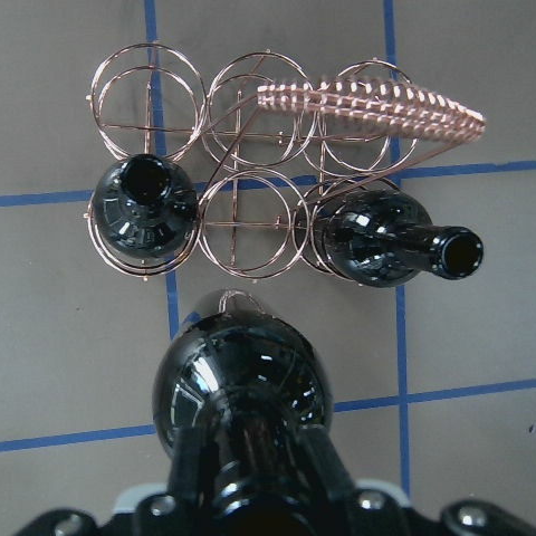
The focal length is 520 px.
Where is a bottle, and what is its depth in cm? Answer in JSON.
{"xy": [144, 201], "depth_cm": 25.2}
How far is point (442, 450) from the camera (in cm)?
56.4
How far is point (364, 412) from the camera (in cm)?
54.9
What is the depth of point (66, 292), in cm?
50.2
